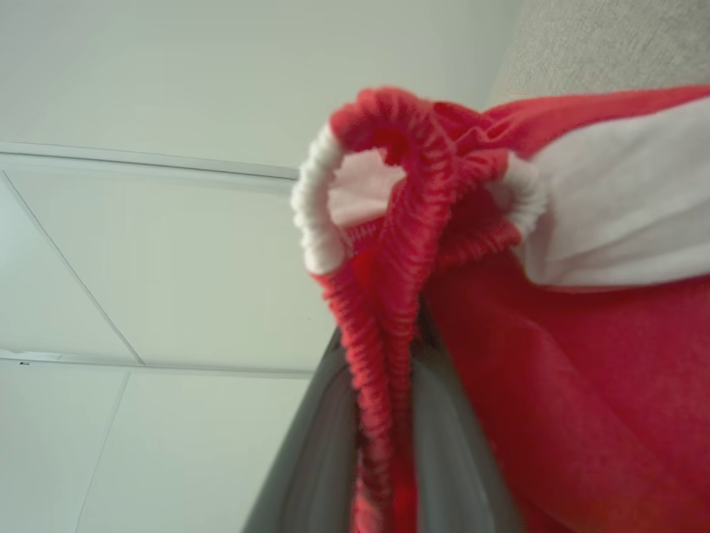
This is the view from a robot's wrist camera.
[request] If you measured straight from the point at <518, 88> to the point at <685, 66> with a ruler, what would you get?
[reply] ~5.6 in
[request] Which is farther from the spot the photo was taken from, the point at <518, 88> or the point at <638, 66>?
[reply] the point at <518, 88>
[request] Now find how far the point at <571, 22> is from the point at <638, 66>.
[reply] ~2.8 in
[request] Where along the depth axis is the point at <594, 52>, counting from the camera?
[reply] ~6.7 in
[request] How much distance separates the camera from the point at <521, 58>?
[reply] ~9.9 in
